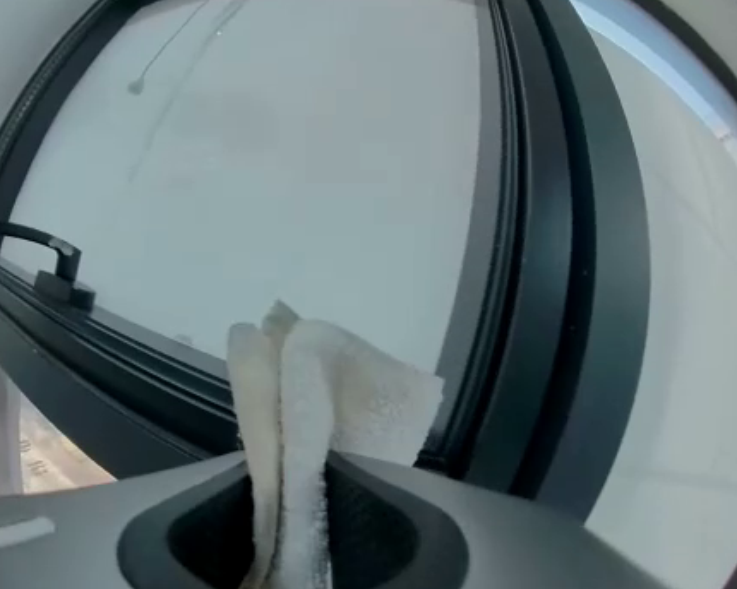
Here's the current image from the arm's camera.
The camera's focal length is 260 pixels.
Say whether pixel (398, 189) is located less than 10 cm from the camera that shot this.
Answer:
no
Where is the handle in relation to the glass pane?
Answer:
On the frame, at the pane's lower left
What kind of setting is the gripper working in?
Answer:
It is right in front of a window with a dark frame.
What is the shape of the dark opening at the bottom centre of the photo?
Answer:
Roughly a rounded triangle
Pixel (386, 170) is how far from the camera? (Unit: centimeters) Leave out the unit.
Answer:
22.0
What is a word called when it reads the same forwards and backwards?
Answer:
It is called a palindrome.
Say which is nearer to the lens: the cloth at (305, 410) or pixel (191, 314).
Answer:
cloth at (305, 410)
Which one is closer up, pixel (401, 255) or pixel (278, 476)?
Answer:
pixel (278, 476)
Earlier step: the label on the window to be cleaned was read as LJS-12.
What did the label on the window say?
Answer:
LJS-12
